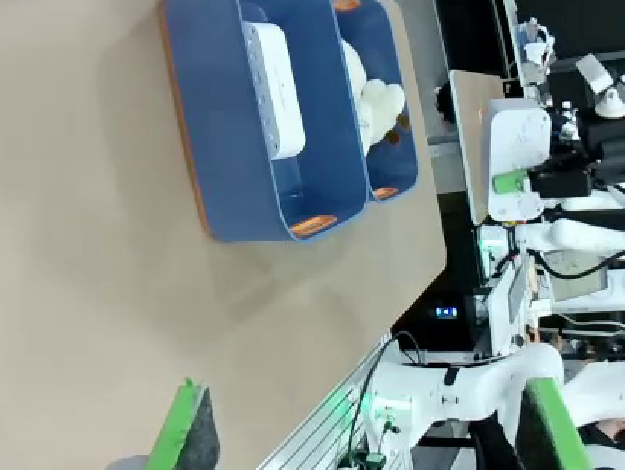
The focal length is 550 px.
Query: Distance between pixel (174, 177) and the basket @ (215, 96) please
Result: 8.3 centimeters
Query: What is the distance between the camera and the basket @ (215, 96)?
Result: 47.8 centimeters
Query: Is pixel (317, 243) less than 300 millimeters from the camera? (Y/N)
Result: N
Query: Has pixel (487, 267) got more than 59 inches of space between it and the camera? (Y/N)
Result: Y
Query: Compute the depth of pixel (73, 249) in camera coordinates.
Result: 39.4 centimeters
